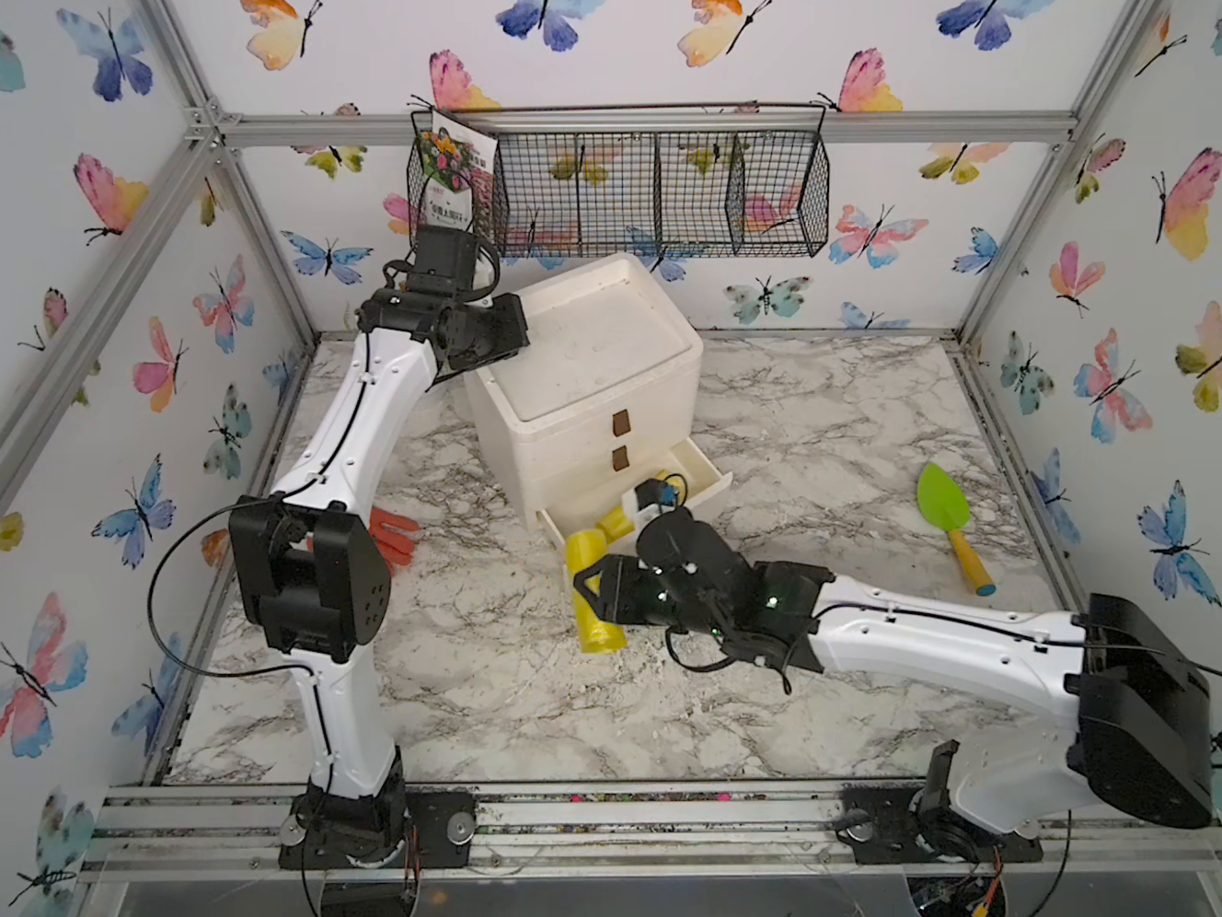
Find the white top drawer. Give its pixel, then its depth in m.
(619, 419), 0.854 m
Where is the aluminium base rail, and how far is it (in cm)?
(124, 834), 76.1 cm
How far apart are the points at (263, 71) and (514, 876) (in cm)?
101.2
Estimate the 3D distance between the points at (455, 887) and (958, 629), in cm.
58.8
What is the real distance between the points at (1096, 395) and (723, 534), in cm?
54.1
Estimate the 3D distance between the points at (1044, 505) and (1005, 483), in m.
0.075
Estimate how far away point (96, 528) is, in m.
0.779
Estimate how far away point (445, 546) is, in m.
0.976
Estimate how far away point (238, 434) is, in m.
1.065
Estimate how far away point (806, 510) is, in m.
1.010
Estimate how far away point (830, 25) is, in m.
0.872
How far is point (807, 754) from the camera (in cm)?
80.6
